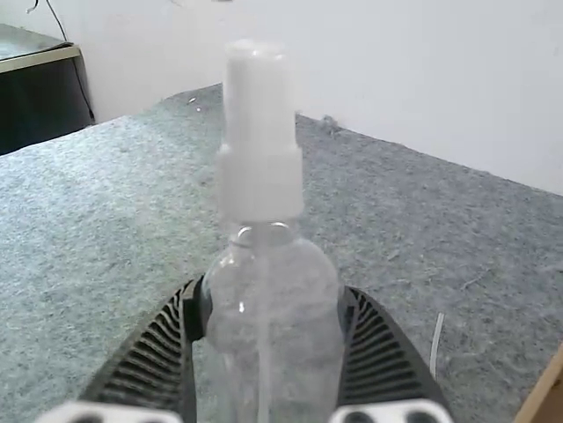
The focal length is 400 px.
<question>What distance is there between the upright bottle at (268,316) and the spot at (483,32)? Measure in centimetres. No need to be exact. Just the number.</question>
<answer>40</answer>
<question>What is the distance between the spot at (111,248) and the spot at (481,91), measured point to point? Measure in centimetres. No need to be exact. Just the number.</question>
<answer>40</answer>
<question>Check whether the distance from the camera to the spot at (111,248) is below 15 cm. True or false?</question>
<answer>false</answer>
